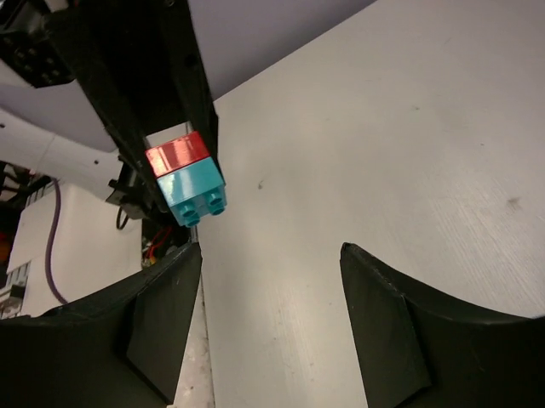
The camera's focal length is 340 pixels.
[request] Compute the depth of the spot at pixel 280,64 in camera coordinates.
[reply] About 70.0cm.
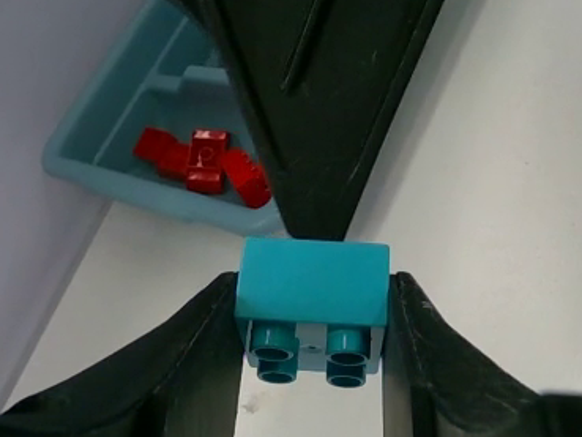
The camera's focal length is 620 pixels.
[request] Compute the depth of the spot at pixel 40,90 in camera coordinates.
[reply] About 60.5cm.
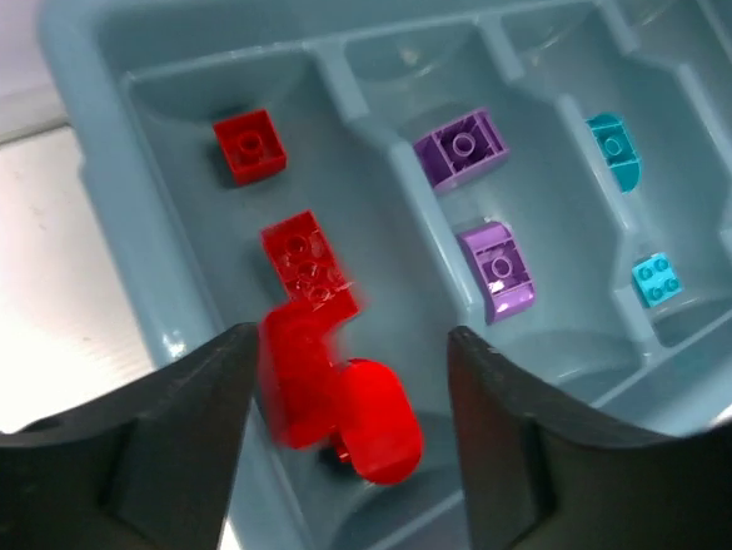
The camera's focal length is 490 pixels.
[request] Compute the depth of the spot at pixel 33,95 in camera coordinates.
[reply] About 25.4cm.
